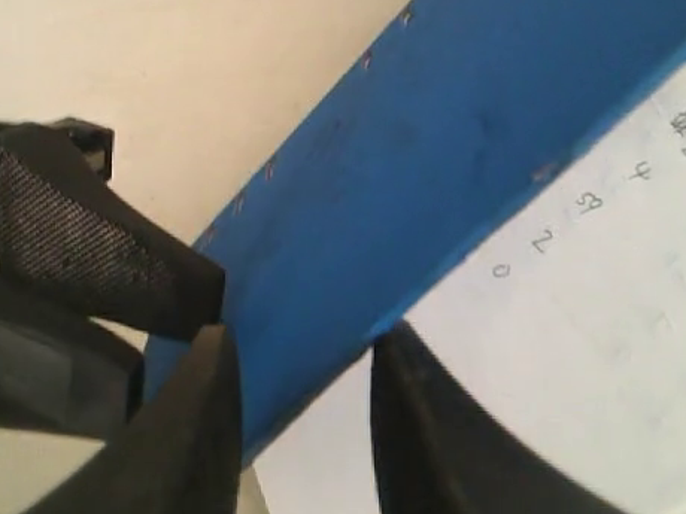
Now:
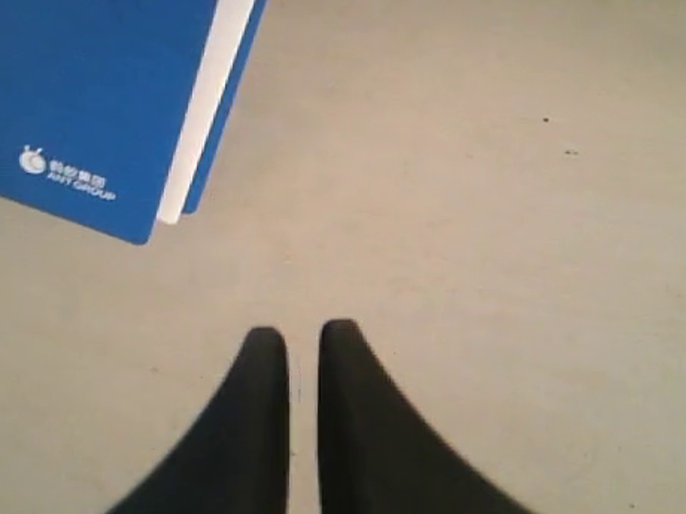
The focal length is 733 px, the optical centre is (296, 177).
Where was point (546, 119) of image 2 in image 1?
out of view
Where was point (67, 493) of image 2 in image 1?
out of view
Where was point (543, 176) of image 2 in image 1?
out of view
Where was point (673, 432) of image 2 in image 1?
out of view
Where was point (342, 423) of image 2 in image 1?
on the gripper
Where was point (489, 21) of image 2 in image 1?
out of view
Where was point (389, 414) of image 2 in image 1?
on the gripper
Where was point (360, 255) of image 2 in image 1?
out of view
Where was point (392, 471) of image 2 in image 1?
on the gripper
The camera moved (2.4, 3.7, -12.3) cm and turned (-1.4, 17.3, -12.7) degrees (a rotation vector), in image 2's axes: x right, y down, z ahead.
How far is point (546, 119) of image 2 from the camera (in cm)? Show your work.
In image 1: out of view, so can't triangulate
Depth by eye ≈ 29.6 cm
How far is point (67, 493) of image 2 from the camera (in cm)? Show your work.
In image 1: out of view, so can't triangulate
Depth by eye ≈ 30.4 cm
